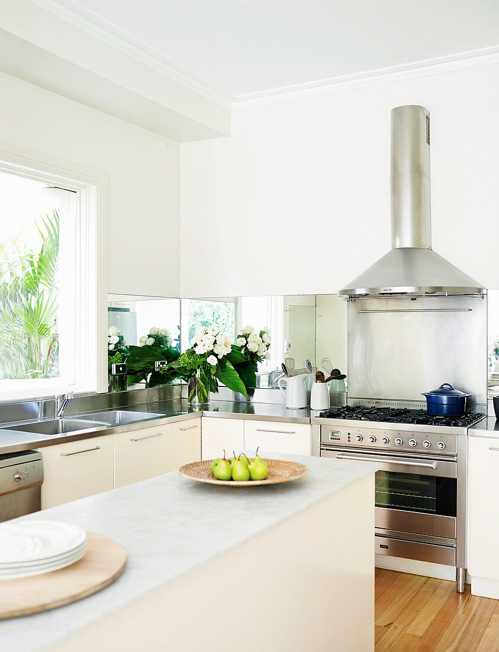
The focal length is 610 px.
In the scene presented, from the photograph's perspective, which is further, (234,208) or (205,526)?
(234,208)

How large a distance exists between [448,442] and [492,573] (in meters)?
0.66

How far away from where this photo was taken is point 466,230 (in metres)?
3.60

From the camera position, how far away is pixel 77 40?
9.98 ft

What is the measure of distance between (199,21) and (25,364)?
81.9 inches

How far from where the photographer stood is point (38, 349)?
139 inches

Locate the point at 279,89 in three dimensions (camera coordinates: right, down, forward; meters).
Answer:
(0.20, -1.57, 4.05)

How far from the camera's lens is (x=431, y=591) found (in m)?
3.09

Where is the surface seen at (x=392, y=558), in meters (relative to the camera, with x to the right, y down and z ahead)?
(0.79, 1.28, 3.35)

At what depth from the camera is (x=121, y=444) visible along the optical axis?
3.14 meters

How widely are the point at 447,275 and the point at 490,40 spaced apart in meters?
1.31

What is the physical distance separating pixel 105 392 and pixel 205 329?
76cm

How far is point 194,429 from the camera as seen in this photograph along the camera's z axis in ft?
12.3

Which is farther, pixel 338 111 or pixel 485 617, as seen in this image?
pixel 338 111

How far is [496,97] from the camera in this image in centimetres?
352

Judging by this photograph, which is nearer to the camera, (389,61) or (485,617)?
(485,617)

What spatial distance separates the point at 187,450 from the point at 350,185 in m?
1.97

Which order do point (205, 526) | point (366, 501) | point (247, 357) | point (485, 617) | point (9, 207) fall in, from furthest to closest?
1. point (247, 357)
2. point (9, 207)
3. point (485, 617)
4. point (366, 501)
5. point (205, 526)

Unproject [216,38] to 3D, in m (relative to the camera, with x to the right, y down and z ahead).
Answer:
(-0.18, -1.56, 3.31)

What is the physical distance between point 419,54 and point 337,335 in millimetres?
1736

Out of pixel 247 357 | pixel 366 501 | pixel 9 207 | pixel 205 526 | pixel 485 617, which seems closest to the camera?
pixel 205 526

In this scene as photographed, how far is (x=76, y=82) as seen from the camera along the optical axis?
3.27 m

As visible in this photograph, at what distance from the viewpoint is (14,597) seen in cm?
105
